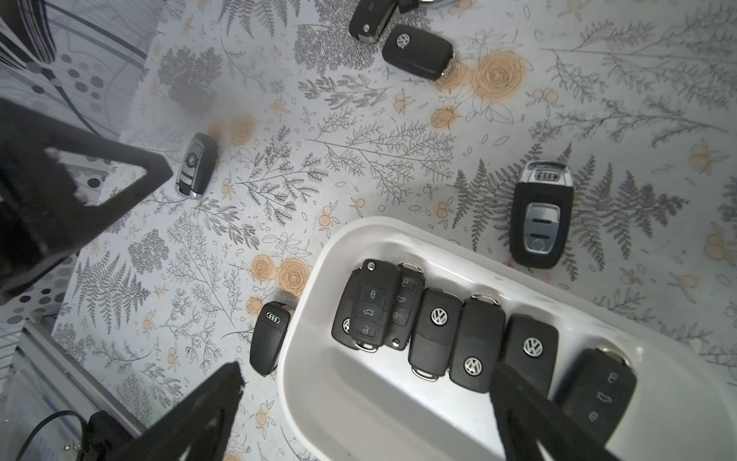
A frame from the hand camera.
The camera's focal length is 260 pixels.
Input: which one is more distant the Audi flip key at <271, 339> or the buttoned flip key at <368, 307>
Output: The Audi flip key.
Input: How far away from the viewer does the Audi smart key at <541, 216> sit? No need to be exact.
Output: ~20 cm.
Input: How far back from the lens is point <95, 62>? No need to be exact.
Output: ~38 cm.
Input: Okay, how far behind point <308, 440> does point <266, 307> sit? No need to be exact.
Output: ~7 cm.
